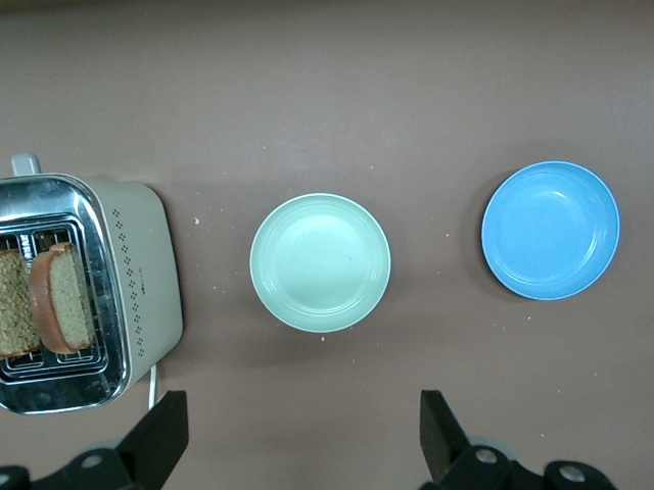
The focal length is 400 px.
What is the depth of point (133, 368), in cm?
43.1
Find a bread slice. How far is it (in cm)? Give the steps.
Location: (57, 285)
Edge pixels: (50, 247), (69, 352)
Size in pixels = sqrt((69 - 50)^2 + (352 - 247)^2) = 107 px
Actual size: about 10.4 cm
Distance from the camera = focal length * actual size / size in pixels = 400 * 10.4 / 107 = 38.9 cm
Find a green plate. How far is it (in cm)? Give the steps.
Location: (321, 252)
Edge pixels: (250, 263), (389, 263)
Size in pixels = 389 - 250 = 139 px
Actual size: about 19.7 cm
Distance from the camera = focal length * actual size / size in pixels = 400 * 19.7 / 139 = 56.7 cm
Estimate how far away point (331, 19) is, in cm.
54.9
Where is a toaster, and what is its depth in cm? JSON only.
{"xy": [114, 222], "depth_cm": 42.4}
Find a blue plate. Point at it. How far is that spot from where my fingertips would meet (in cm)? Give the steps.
Where the fingertips would meet: at (305, 399), depth: about 16.4 cm
Blue plate: at (550, 229), depth: about 57.3 cm
Ahead = object depth - fingertip depth = 57.3 - 16.4 = 40.9 cm
Right of the fingertips: about 33.1 cm
Down from the fingertips: about -9.2 cm
Straight-line distance = sqrt(ahead^2 + right^2 + down^2) = sqrt(40.9^2 + 33.1^2 + (-9.2)^2) = 53.4 cm
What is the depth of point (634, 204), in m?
0.576
